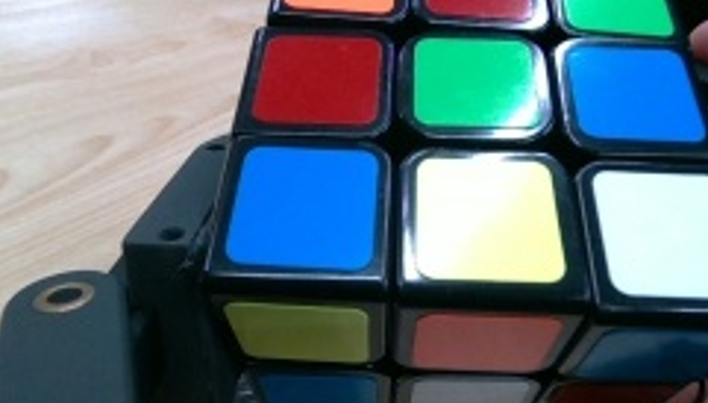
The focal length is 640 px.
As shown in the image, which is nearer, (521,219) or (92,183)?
(521,219)

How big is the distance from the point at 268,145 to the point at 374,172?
1.4cm

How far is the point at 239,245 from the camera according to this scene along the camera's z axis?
0.071 m

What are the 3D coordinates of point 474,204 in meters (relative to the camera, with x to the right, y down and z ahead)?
(0.014, 0.000, 0.071)

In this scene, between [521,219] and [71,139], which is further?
[71,139]

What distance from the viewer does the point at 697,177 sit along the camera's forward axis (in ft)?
0.230

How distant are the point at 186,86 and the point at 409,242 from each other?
1.016 feet

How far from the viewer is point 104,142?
298mm

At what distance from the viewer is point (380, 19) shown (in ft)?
0.282

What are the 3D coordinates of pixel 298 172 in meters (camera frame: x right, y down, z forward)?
(-0.006, -0.004, 0.075)

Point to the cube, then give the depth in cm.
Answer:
[486, 177], 7.2 cm

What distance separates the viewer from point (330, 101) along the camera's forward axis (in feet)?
0.263

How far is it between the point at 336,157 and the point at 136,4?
37.8 cm

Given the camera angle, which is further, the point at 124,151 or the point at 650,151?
the point at 124,151

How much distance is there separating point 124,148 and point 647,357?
10.64 inches

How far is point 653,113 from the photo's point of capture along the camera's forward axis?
0.245 ft

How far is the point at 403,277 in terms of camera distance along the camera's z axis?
68 mm

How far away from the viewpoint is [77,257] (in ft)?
0.804
